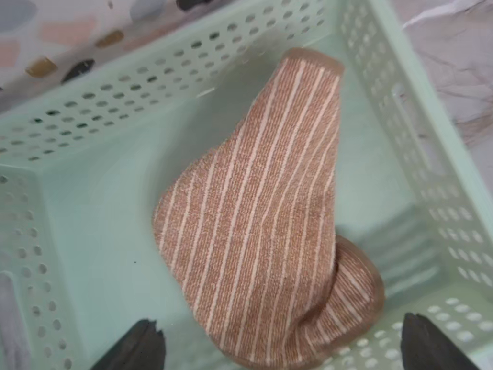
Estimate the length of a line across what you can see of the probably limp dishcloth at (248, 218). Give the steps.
Real size ~ 14.0 cm
Edges: (155, 236), (334, 203)
Apparent size = sqrt((334 - 155)**2 + (236 - 203)**2) = 182 px
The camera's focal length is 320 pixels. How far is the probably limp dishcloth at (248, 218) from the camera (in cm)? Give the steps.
Distance from the camera = focal length * real size / apparent size = 320 * 14.0 / 182 = 24.6 cm
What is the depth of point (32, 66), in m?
0.266
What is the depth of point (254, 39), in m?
0.259
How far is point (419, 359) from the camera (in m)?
0.082
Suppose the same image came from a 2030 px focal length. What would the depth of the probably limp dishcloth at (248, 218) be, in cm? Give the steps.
Distance from the camera = focal length * real size / apparent size = 2030 * 14.0 / 182 = 156.2 cm
